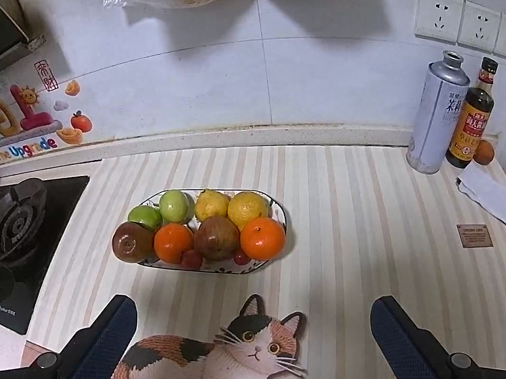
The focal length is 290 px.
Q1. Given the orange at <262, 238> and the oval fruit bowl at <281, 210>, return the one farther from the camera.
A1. the oval fruit bowl

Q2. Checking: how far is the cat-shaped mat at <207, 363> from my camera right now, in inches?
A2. approximately 14.3 inches

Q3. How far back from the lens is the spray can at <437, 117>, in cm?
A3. approximately 41.3 centimetres

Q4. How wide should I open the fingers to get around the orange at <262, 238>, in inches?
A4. approximately 2.5 inches

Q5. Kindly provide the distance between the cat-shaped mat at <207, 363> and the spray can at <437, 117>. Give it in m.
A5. approximately 0.536 metres

